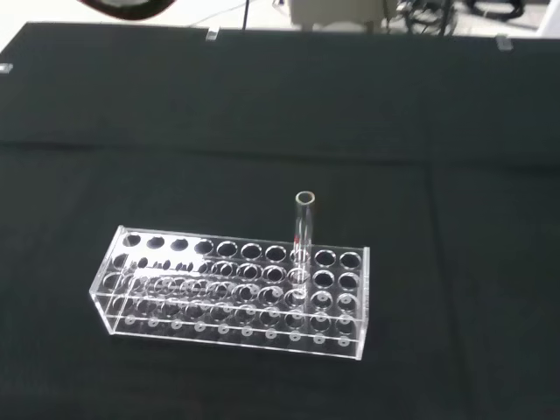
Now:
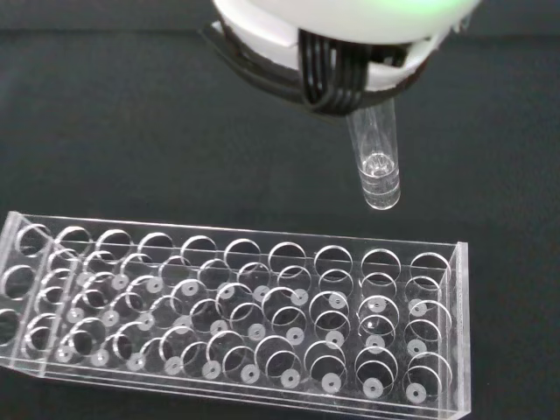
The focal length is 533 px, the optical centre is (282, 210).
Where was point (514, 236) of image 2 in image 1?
[398, 265]
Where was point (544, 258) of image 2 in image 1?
[415, 277]
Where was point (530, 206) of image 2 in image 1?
[408, 251]
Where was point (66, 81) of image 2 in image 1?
[128, 171]
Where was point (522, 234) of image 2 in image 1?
[403, 265]
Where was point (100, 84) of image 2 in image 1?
[151, 173]
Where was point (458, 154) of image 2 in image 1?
[368, 223]
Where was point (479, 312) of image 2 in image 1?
[378, 303]
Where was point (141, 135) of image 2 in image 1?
[177, 203]
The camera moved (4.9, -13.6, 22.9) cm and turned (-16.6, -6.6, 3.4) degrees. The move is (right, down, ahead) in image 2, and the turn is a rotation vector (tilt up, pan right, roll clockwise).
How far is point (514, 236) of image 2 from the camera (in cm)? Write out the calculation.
Match in image 1: (398, 265)
Lens distortion: small
Without the rotation = (398, 265) rotated by (16.6, 6.6, -3.4) degrees = (465, 99)
Shift in y = 99 - 236 = -137 px
Pixels from centre = 99 - 210 = -111 px
Depth = (focal length × move down - pixels from centre × move ahead) / shift = (533 × (-13.6) - (-111) × 22.9) / (-137) = (-7248.8 - (-2541.9)) / (-137) = -4706.9 / (-137) = 34.4 cm
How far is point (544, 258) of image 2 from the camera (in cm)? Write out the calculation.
Match in image 1: (415, 277)
Lens distortion: small
Without the rotation = (415, 277) rotated by (16.6, 6.6, -3.4) degrees = (483, 111)
Shift in y = 111 - 258 = -147 px
Pixels from centre = 111 - 210 = -99 px
Depth = (focal length × move down - pixels from centre × move ahead) / shift = (533 × (-13.6) - (-99) × 22.9) / (-147) = (-7248.8 - (-2267.1)) / (-147) = -4981.7 / (-147) = 33.9 cm
